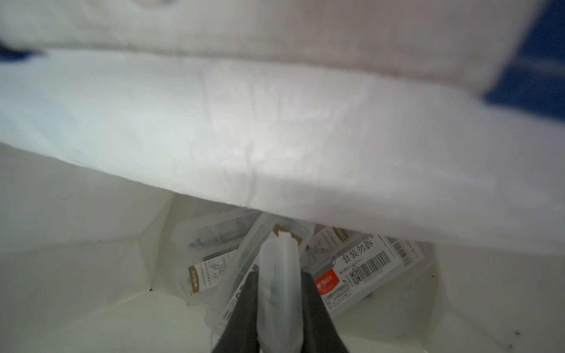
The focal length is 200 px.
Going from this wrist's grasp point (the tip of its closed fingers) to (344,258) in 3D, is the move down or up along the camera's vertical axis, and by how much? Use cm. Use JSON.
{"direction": "down", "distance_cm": 2.3}

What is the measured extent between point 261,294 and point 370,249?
0.14 meters

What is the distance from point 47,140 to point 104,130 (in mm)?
35

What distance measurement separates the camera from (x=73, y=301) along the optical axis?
14.0 centimetres

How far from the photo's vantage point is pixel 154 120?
0.05 meters

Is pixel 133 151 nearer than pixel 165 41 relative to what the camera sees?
No

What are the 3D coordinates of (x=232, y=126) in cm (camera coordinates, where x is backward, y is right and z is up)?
(-4.9, -1.2, 1.1)

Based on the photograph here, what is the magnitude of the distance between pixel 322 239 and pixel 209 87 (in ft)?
0.60

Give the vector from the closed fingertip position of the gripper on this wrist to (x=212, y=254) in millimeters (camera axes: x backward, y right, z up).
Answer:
(-121, -75, -33)

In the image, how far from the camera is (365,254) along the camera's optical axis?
7.03 inches

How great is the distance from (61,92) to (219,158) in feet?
0.15

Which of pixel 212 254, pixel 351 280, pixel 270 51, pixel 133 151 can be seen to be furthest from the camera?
pixel 212 254

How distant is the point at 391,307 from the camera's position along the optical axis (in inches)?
7.92

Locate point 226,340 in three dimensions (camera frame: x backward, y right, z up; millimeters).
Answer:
(-60, -16, -48)

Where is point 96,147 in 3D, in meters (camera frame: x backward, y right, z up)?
(-0.068, -0.063, 0.008)

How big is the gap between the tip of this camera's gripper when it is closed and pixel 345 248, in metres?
0.11

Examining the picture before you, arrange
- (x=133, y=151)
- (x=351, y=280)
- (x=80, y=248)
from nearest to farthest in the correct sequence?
1. (x=133, y=151)
2. (x=80, y=248)
3. (x=351, y=280)

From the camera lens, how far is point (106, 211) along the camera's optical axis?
15.6 centimetres

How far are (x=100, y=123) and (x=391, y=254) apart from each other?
211 mm

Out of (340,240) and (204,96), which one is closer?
(204,96)

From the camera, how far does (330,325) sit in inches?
2.58

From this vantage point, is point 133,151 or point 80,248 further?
point 80,248

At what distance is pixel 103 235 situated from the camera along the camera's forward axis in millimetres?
155

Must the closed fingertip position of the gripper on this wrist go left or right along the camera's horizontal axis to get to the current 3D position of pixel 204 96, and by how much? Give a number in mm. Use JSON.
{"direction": "left", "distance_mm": 18}

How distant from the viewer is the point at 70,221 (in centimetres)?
13.3

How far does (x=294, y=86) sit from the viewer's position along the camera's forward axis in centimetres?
4.1

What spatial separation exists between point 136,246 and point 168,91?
201 mm
